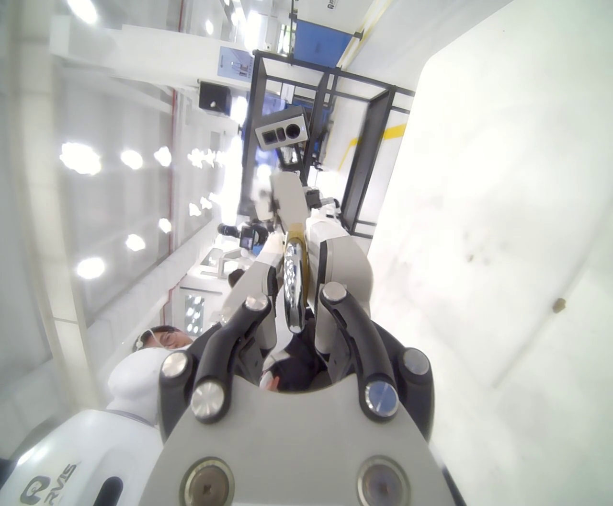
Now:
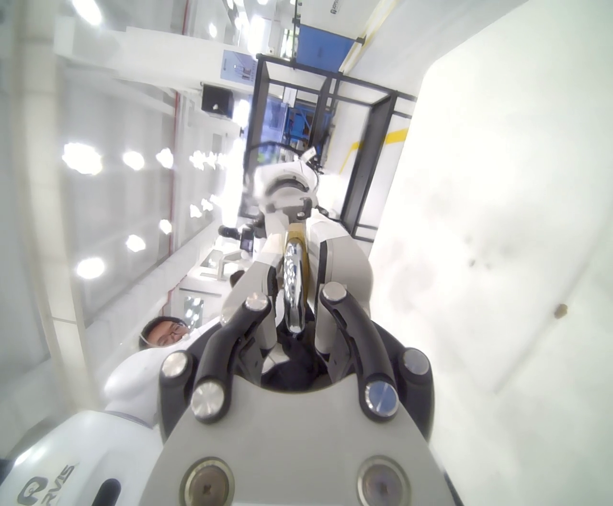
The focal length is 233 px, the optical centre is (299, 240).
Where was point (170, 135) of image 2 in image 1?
[168, 133]
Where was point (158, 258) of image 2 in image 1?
[158, 257]
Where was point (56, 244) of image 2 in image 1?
[55, 244]
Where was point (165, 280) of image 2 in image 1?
[165, 278]
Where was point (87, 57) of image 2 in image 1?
[83, 56]
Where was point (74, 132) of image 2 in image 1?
[72, 131]
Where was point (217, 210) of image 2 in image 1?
[216, 208]
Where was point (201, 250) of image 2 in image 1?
[201, 248]
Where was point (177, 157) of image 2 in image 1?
[175, 156]
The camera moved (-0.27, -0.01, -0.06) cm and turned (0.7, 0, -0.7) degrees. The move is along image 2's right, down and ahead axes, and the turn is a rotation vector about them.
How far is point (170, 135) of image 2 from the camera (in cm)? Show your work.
Same point in image 1: (168, 133)
Lens distortion: small
Without the rotation = (168, 133) rotated by (-0.7, 0, 0.7) degrees = (170, 135)
Disparity in x = 170 - 170 = 0 px, too small to triangulate
Estimated depth ~ 500.8 cm
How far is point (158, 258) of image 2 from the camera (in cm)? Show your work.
Same point in image 1: (158, 257)
Lens distortion: small
Without the rotation = (158, 257) rotated by (-0.7, 0, 0.7) degrees = (158, 258)
Disparity in x = 158 - 158 = 0 px, too small to triangulate
Estimated depth ~ 546.8 cm
